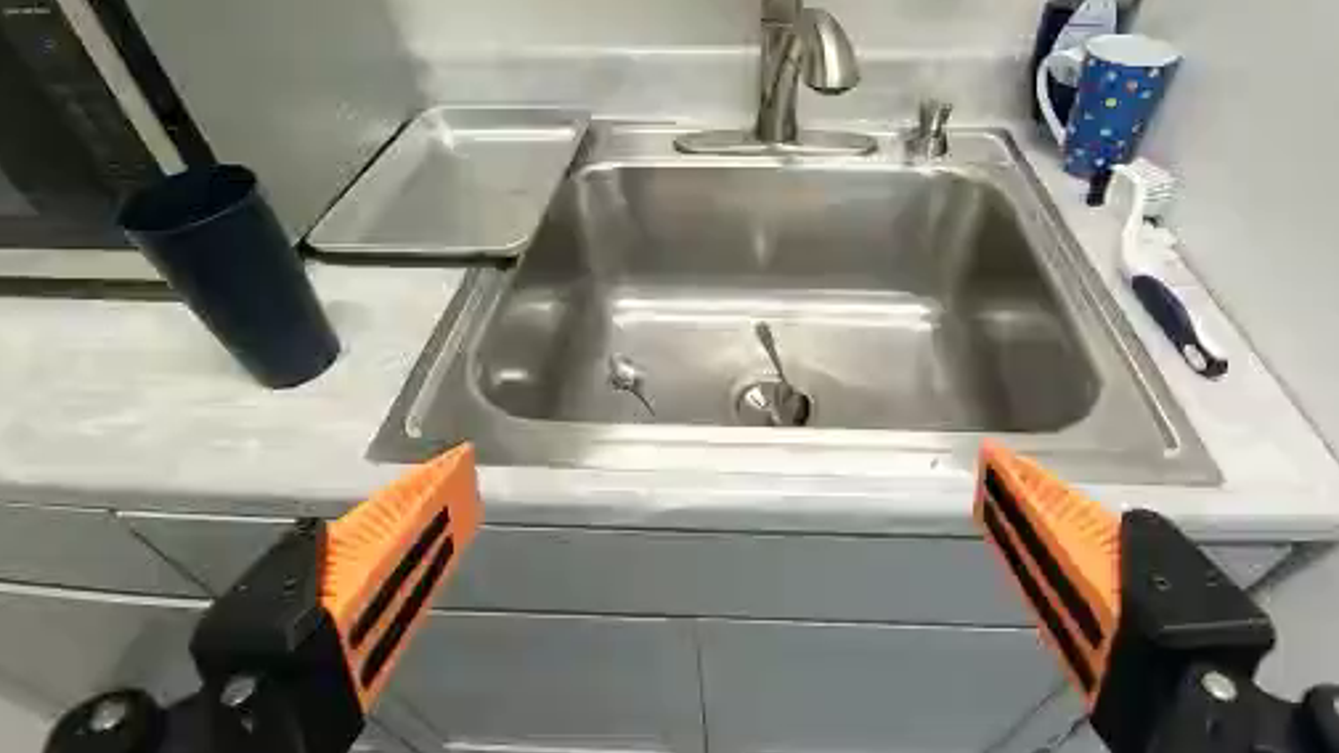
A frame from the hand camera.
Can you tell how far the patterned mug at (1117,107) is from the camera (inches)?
That's 26.0 inches.
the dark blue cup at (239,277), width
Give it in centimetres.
Approximately 8.5 centimetres.
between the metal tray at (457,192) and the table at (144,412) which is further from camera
The metal tray is more distant.
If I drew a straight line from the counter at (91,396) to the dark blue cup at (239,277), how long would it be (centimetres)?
That's roughly 22.5 centimetres.
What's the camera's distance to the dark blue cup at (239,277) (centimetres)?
It's about 44.6 centimetres away.
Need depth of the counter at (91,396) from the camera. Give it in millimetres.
Looks like 522 millimetres.
